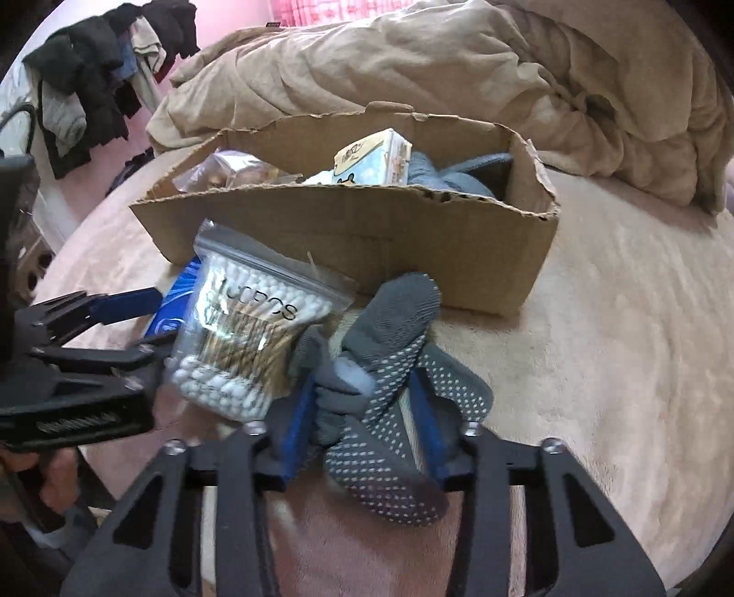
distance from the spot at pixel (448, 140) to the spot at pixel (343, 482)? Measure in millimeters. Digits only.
215
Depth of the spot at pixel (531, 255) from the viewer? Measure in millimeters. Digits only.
101
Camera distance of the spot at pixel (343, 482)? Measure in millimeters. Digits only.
90
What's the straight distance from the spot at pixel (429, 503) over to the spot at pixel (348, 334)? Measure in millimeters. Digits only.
76
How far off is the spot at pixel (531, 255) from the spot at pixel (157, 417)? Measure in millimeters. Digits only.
214
